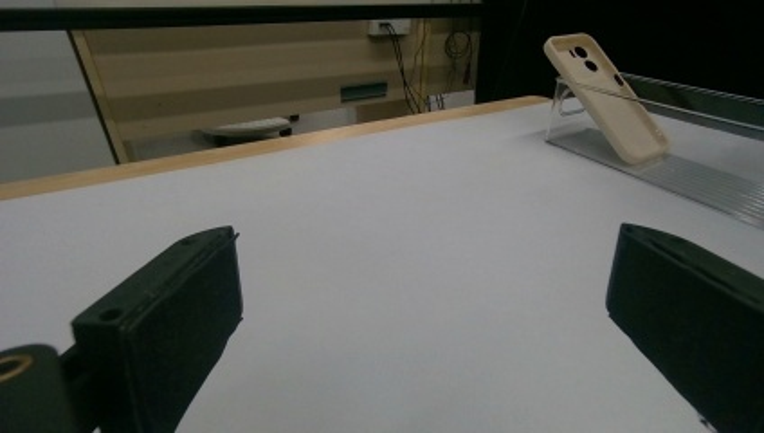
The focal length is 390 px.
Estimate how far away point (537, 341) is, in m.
0.206
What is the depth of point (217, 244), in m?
0.083
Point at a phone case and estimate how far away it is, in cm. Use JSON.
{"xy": [635, 136], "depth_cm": 40.8}
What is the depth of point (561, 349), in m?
0.203
